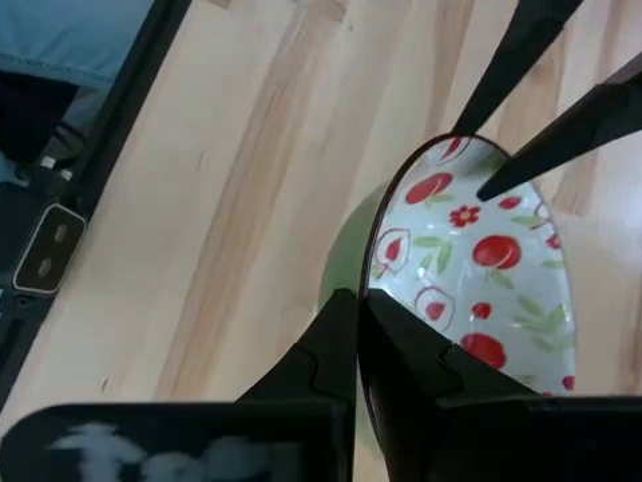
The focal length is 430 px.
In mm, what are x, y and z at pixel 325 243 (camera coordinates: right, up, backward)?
(3, -1, -275)

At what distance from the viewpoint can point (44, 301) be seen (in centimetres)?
23.4

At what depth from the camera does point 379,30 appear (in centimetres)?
30.8

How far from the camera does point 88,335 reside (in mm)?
239

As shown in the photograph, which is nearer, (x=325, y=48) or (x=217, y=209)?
(x=217, y=209)

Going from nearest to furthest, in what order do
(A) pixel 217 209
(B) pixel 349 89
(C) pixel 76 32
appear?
(A) pixel 217 209 < (B) pixel 349 89 < (C) pixel 76 32

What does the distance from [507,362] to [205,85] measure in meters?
0.233

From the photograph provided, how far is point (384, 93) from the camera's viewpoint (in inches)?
11.85

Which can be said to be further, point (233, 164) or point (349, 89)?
point (349, 89)

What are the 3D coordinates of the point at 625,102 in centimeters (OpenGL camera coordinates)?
(8.4, 3.8, -11.8)

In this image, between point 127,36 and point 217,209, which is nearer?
point 217,209

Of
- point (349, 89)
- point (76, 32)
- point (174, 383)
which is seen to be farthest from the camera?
point (76, 32)

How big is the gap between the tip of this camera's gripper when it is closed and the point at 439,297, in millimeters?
75

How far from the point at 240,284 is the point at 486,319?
14.2 cm

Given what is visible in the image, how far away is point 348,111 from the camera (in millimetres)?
293

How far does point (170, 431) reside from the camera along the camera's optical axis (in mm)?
35

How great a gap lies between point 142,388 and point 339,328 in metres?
0.200

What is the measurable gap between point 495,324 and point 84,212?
22.1 centimetres

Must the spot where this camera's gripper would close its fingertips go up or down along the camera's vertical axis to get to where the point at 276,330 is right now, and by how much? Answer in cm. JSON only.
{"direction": "down", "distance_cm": 3.5}

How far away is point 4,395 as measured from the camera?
0.745ft

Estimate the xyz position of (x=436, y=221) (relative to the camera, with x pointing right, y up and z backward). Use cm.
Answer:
(4.4, 0.7, -16.6)

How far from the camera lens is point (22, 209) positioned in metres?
0.193

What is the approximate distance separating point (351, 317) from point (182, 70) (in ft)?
0.795

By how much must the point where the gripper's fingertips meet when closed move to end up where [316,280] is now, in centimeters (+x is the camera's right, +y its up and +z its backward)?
(-1.5, -0.6, -16.1)

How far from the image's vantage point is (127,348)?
0.242 m

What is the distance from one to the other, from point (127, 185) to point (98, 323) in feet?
0.263

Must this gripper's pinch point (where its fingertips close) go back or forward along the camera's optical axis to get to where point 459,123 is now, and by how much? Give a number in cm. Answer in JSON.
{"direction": "forward", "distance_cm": 3.4}
